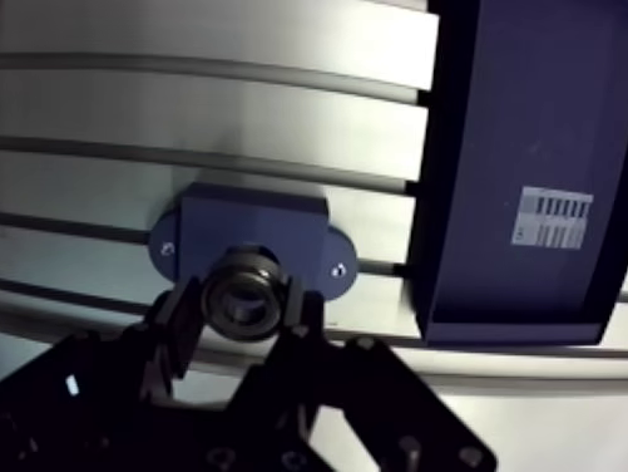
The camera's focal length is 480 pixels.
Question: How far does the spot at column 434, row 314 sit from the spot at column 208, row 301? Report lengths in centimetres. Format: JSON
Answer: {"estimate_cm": 14.9}

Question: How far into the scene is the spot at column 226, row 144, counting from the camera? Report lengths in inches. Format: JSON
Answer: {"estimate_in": 9.7}

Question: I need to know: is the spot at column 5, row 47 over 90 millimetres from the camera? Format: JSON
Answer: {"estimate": true}

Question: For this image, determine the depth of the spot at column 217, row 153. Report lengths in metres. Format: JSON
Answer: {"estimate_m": 0.256}

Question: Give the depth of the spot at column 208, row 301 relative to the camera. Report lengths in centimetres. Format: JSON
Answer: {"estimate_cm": 17.4}

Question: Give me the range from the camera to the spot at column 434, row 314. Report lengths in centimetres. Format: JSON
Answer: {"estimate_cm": 27.3}

